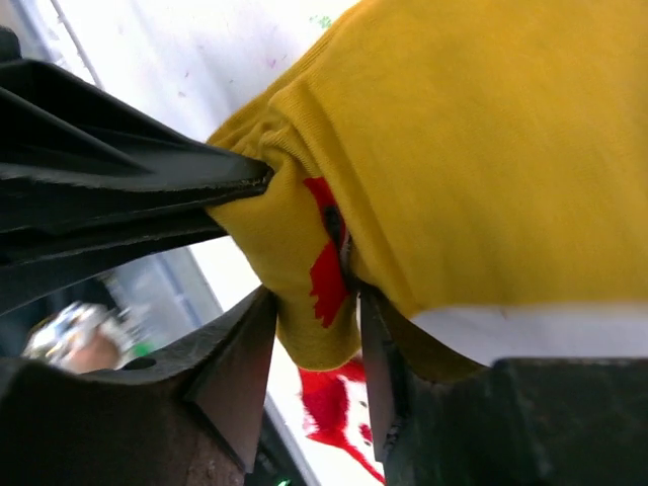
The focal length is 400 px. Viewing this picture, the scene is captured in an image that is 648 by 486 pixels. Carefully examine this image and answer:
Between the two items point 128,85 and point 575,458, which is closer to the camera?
point 575,458

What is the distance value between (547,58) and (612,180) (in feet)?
0.087

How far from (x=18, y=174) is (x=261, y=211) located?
0.057m

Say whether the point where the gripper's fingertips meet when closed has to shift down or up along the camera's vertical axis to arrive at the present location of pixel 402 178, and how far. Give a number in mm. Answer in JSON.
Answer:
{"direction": "up", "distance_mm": 35}

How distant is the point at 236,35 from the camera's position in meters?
0.140

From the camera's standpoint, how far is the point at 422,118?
97 mm

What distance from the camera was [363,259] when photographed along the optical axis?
4.87 inches

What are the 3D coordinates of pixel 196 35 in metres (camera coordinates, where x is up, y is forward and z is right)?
(0.082, 0.158, -0.054)

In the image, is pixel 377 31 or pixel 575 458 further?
pixel 377 31

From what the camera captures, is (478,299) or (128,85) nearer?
(478,299)

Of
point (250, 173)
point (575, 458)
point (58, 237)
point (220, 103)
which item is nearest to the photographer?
point (575, 458)

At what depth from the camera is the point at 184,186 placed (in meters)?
0.108

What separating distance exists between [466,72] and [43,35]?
35.2 centimetres

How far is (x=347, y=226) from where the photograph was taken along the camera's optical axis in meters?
0.121

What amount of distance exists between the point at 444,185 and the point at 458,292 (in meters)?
0.032

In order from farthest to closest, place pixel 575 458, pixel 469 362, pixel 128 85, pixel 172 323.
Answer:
pixel 172 323
pixel 128 85
pixel 469 362
pixel 575 458

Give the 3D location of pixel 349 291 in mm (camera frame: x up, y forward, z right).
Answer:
(-17, 139, 6)

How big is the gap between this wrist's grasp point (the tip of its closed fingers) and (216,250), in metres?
0.125

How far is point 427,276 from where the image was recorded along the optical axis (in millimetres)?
117

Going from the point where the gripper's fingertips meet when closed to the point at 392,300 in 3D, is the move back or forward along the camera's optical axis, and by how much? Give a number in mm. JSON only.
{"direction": "back", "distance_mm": 25}

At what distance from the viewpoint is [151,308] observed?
0.505 metres

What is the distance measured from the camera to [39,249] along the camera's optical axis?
93 millimetres

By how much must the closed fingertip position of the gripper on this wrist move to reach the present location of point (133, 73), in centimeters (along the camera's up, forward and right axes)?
(11.2, 7.1, -10.6)

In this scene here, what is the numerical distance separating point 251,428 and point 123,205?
6.6 cm

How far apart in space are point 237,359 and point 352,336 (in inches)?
2.56

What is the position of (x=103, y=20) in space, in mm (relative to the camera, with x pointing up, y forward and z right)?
(121, 216, -126)

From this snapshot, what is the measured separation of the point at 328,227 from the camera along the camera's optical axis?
0.128 meters
